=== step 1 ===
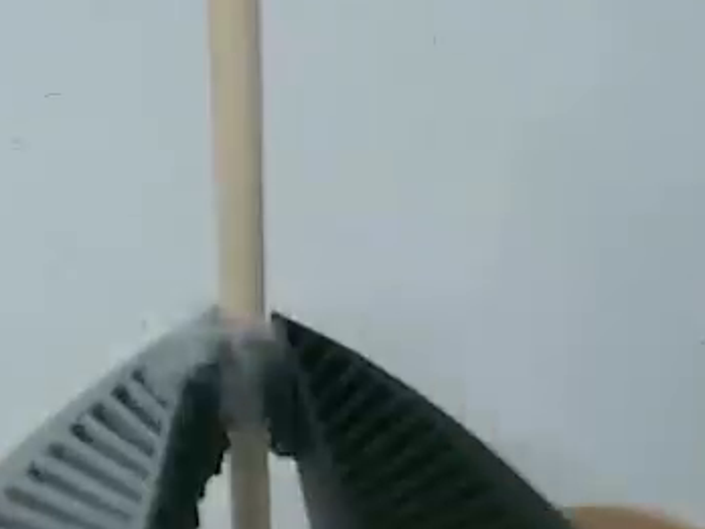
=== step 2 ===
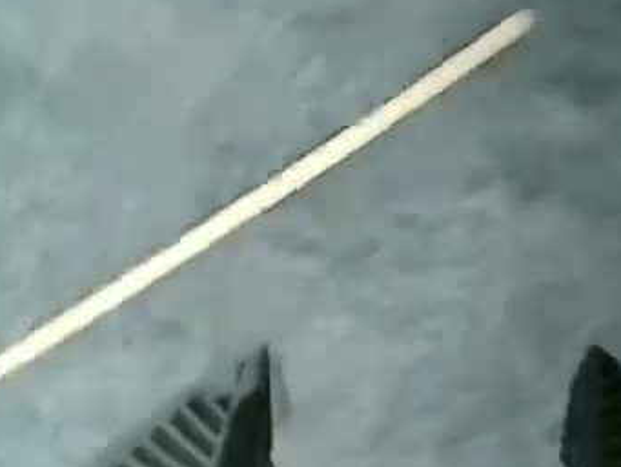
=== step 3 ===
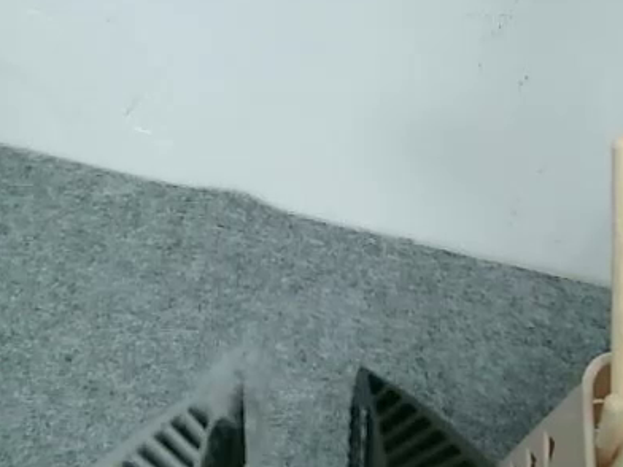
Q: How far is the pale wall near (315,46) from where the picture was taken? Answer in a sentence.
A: Its depth is about 364 millimeters.
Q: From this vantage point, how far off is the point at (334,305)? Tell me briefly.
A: 415 millimeters from the camera.
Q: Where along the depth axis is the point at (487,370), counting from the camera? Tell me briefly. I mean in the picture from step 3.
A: Maybe 403 millimeters.
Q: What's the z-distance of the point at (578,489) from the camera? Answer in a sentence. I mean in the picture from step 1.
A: I'd say 472 millimeters.
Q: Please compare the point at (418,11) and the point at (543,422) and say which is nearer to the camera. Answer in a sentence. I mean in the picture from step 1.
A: The point at (418,11) is nearer the lens.
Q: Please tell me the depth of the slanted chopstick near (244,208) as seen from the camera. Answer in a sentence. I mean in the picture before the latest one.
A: It's about 233 millimeters away.
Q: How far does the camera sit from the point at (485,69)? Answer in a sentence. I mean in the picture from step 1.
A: It's about 389 millimeters away.
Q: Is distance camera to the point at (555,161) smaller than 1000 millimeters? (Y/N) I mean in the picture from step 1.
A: Y
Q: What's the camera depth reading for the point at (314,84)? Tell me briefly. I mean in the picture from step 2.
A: About 225 millimeters.
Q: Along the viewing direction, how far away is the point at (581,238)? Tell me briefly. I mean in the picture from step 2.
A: Approximately 234 millimeters.
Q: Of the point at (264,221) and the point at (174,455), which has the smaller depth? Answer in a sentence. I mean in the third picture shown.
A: The point at (174,455) is closer to the camera.
